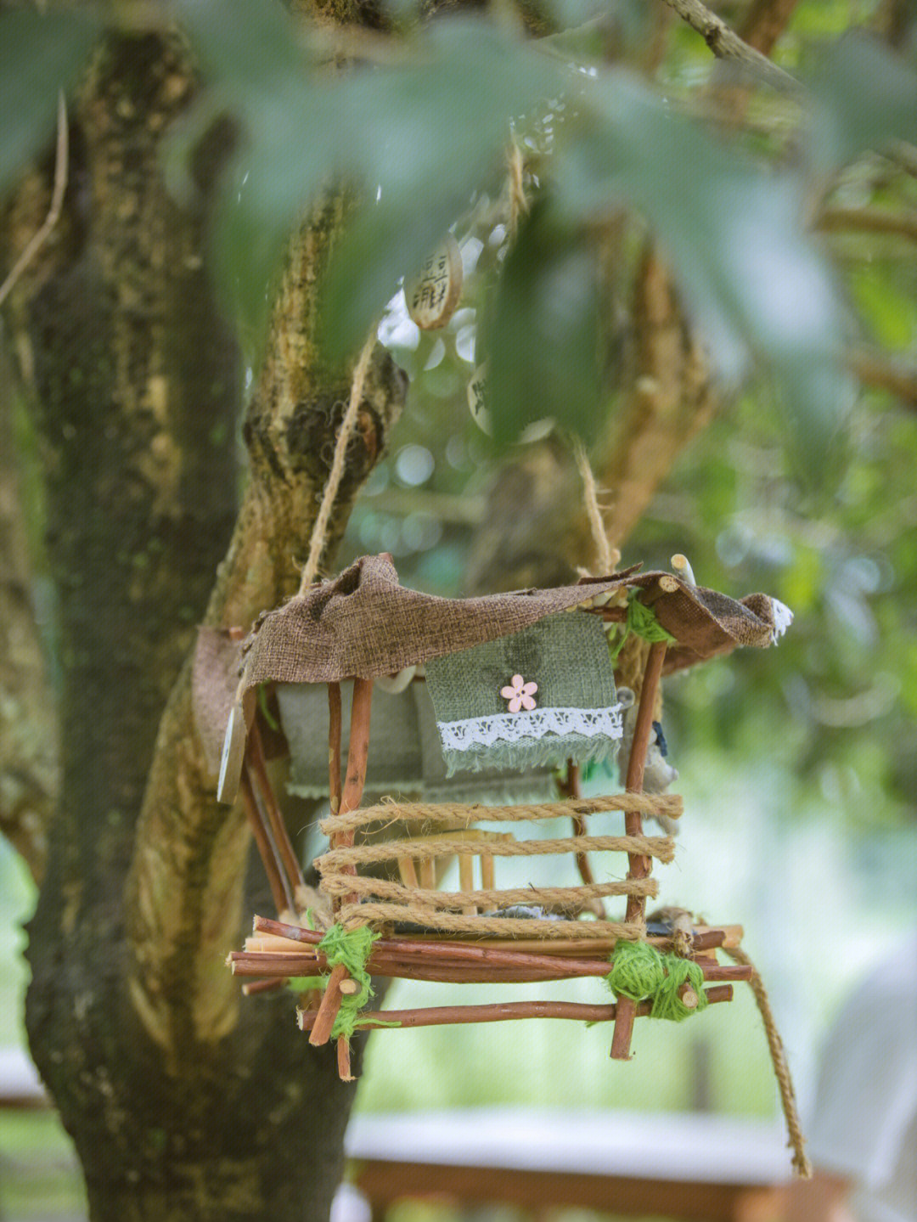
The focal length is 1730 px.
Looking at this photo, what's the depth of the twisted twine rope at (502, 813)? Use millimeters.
The depth is 630mm.
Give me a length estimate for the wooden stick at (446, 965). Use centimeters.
Around 19.2cm long.
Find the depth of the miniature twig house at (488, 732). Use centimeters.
Maybe 64.5cm.
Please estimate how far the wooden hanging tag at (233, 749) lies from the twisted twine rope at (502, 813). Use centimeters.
Around 12.9cm.
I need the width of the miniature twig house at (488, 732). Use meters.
0.223m, roughly.
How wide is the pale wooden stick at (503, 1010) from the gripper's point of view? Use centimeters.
I'd put it at 0.7cm.
